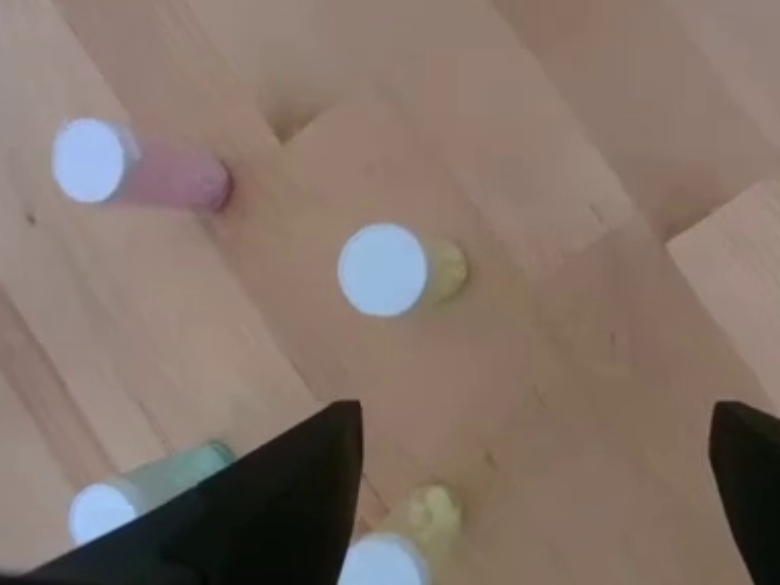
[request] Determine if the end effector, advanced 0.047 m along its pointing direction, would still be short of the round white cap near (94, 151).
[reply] Yes
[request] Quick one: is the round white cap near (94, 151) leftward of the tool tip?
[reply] Yes
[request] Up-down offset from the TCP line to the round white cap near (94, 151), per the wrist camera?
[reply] In the eye-in-hand camera, the up/down gap between the gripper's aim and the round white cap near (94, 151) is 0.032 m up.
